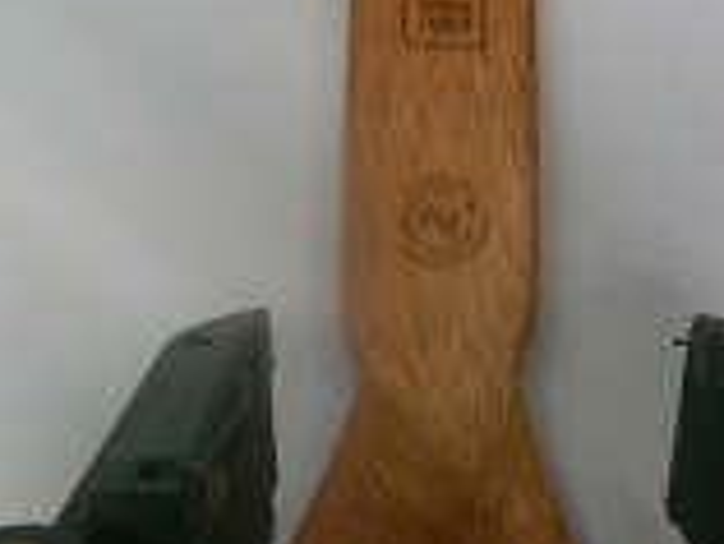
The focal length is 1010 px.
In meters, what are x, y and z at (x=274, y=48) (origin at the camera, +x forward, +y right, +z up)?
(0.143, -0.012, 0.031)

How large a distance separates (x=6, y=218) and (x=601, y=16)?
0.286ft

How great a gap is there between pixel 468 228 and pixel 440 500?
0.04 meters

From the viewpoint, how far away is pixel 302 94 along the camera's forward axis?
0.14m

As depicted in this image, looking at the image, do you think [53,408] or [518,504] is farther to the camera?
[53,408]

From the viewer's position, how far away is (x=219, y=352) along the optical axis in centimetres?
9.1

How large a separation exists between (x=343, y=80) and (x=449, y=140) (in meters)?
0.02

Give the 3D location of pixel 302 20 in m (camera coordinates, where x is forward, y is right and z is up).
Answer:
(0.144, -0.008, 0.035)

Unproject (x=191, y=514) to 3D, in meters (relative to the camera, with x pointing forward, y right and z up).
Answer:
(0.070, -0.012, -0.017)

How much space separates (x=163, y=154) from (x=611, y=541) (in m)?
0.08

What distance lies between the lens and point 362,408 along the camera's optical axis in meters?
0.12

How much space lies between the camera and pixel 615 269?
0.443 ft

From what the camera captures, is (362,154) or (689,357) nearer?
(689,357)

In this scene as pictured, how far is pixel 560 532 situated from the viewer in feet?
0.37

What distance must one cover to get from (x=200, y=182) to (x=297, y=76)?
0.02 meters

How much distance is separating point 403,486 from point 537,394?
33 millimetres

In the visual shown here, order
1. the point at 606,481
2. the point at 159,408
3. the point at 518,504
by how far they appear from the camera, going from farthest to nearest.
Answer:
the point at 606,481
the point at 518,504
the point at 159,408

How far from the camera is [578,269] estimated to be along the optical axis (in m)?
0.14

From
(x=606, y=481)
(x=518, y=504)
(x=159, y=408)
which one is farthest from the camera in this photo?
(x=606, y=481)

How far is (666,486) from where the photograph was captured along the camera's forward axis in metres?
0.13

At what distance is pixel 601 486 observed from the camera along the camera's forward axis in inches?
4.97

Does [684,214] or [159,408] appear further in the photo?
[684,214]

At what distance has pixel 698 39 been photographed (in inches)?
5.72
